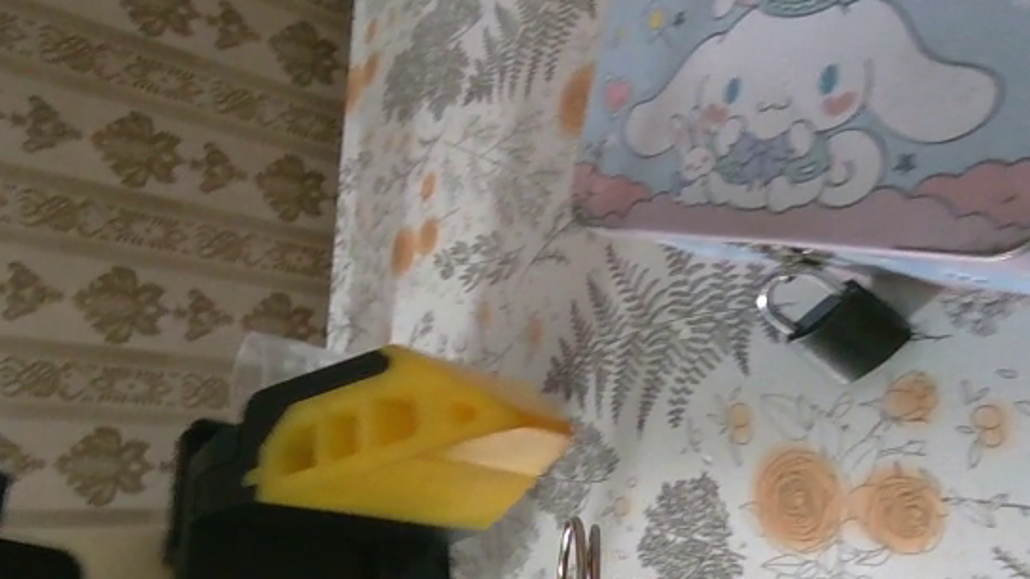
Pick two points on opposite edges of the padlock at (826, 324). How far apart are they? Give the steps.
True size ≈ 2.9 cm
Edges: (807, 353), (856, 283)
Apparent size = √((856 - 807)² + (353 - 283)²) = 85 px
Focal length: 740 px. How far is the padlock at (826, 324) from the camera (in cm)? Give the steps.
Distance = focal length × true size / apparent size = 740 × 2.9 / 85 = 25.2 cm
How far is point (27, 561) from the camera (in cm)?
13.0
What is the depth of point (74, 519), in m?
0.617
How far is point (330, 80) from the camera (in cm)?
77.0
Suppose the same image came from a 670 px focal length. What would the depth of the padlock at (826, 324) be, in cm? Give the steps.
Distance = focal length × true size / apparent size = 670 × 2.9 / 85 = 22.9 cm
